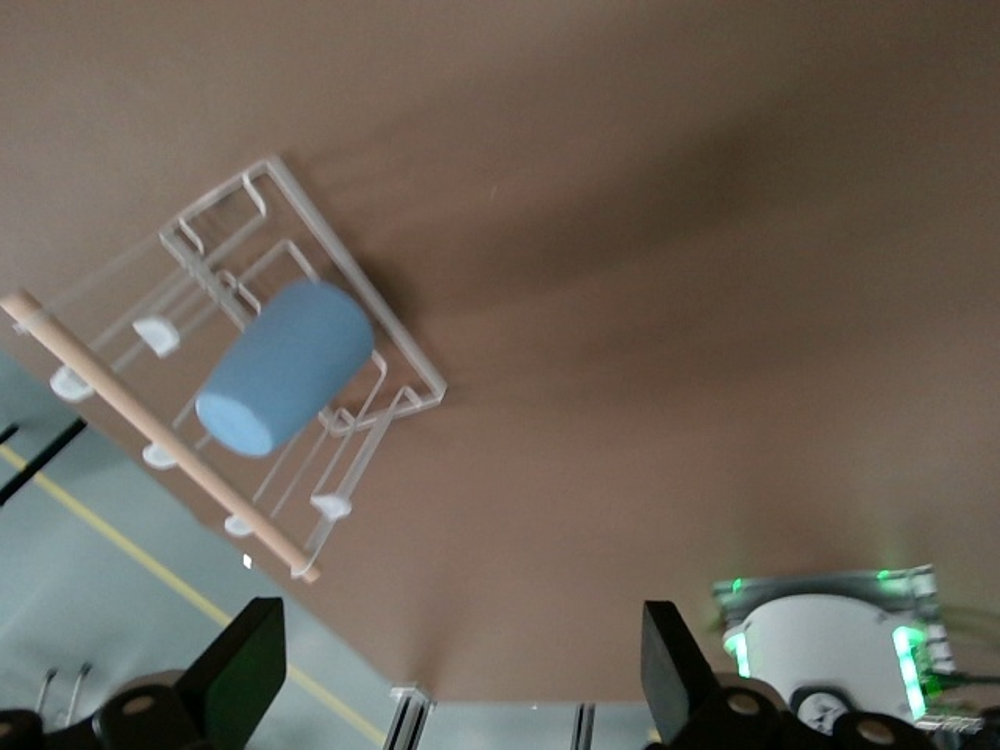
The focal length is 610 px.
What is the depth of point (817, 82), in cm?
31.3
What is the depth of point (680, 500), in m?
0.54
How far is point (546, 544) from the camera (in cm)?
63.3
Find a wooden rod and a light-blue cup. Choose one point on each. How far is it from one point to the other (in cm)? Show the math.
Wooden rod: pixel (157, 436), depth ~ 36.0 cm
Light-blue cup: pixel (283, 369), depth ~ 37.2 cm
Gap in the image plane ~ 8.3 cm
Depth gap = 37.2 - 36.0 = 1.2 cm
Total distance = sqrt(gap in the image plane**2 + depth gap**2) = sqrt(8.3**2 + 1.2**2) = 8.4 cm
